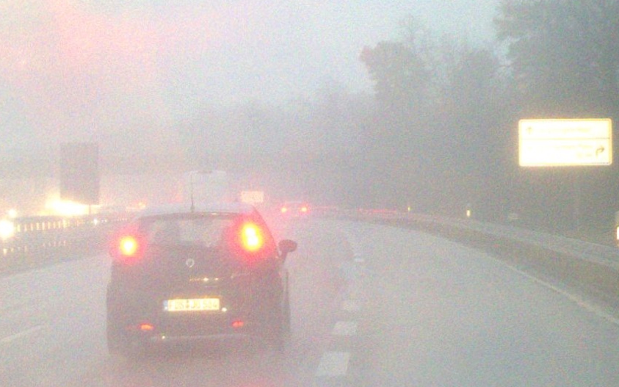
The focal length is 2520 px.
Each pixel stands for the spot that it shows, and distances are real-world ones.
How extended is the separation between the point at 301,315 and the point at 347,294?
0.48 metres

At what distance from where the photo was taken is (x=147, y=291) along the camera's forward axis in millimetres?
22444

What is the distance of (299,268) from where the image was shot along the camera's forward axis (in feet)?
73.8

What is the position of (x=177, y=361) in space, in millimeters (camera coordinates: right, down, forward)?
(-1173, 1487, 22420)

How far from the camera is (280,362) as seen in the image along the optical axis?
882 inches

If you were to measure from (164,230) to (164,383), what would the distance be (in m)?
1.34

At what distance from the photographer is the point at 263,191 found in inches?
883

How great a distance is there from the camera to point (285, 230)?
22.5 meters

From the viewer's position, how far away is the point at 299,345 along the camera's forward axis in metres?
22.4

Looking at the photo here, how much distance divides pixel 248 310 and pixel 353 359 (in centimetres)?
104

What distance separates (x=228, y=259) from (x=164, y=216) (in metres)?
0.69

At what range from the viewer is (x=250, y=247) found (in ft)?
73.9

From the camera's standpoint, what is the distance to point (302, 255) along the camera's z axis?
887 inches

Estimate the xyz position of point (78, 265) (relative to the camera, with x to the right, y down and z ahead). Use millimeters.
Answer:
(-2040, 635, 22292)

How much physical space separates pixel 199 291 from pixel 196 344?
471 millimetres

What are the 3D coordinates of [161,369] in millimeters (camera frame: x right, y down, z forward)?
(-1318, 1558, 22385)

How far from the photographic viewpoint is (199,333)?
22381 mm

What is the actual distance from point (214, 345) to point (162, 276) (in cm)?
76
